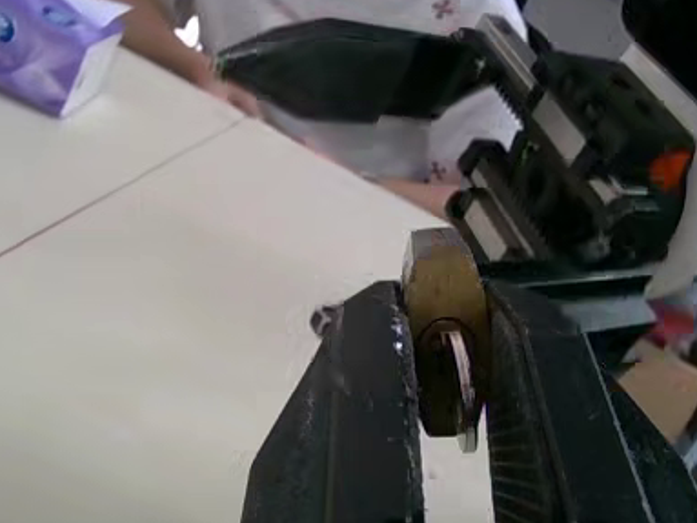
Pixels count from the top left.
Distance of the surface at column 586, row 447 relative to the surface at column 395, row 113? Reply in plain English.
Best guess: 5.7 in.
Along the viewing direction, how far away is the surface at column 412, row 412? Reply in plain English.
The surface at column 412, row 412 sits about 2.7 in away.
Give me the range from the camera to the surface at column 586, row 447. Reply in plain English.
Around 2.5 in.
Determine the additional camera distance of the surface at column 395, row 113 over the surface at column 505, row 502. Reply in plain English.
Just about 4.7 in.
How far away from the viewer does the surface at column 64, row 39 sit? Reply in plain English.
The camera is 18.9 in from the surface at column 64, row 39.
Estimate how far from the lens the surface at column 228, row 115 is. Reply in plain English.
About 28.6 in.
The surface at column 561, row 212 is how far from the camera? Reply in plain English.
The depth is 6.8 in.
